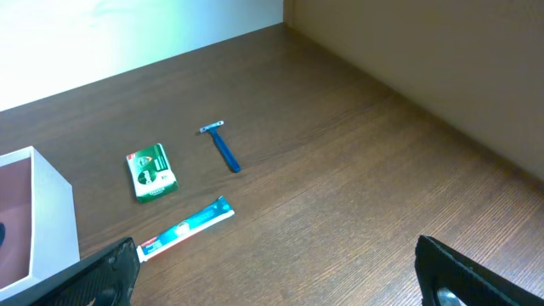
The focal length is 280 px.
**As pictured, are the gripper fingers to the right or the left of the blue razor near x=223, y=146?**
Right

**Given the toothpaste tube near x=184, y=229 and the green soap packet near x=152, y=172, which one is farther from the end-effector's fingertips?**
The green soap packet

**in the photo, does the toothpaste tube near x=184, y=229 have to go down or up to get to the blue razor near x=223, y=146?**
Up

